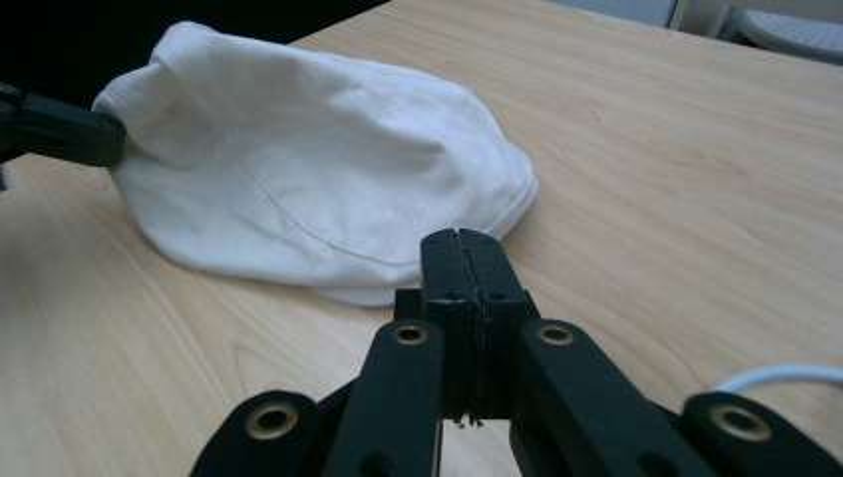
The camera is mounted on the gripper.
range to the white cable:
0.175 metres
